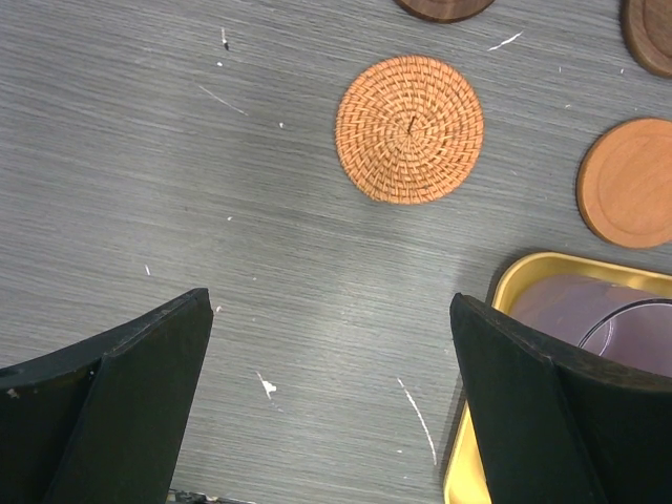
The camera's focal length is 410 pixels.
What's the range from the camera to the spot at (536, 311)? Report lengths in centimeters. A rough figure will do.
Somewhere near 26cm.
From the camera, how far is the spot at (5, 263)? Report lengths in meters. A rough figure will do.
Maybe 0.29m.
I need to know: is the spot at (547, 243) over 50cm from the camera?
no
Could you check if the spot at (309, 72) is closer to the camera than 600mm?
yes
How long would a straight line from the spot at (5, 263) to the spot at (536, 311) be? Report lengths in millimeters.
approx 362mm
